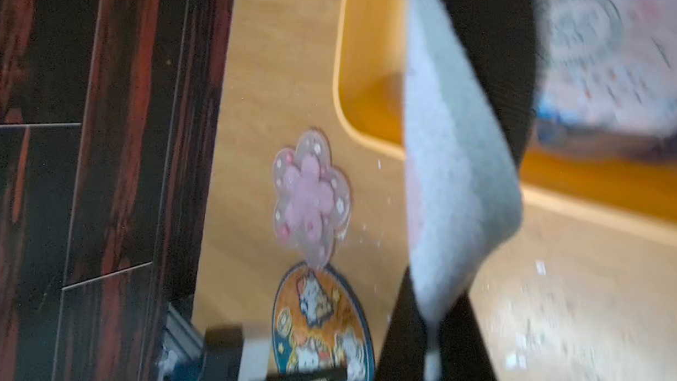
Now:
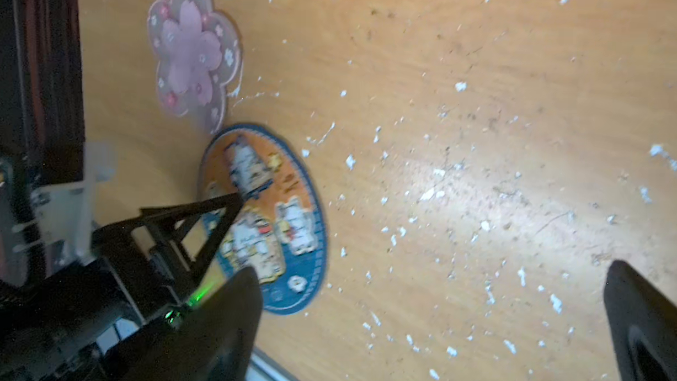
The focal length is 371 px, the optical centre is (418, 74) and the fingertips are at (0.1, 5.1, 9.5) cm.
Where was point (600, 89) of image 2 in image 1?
[664, 292]
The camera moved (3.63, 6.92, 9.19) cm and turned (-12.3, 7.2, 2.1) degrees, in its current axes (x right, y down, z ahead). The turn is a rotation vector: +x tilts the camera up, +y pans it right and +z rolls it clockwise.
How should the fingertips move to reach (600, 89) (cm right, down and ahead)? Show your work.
Match in image 1: (664, 292)
Lens distortion: small, but non-square pixels can throw off triangulation
Depth by eye ~ 21.0 cm
Right of the camera = (x - centre x) * depth / focal length = (600 - 418) * 21.0 / 371 = 10.3 cm
Down from the camera = (y - centre y) * depth / focal length = (89 - 74) * 21.0 / 371 = 0.8 cm
From the fingertips = (right, down, depth) - fingertips = (10.3, 0.8, 21.0) - (0.1, 5.1, 9.5) = (10.2, -4.3, 11.5) cm
Would closing now pinch that exact spot? no
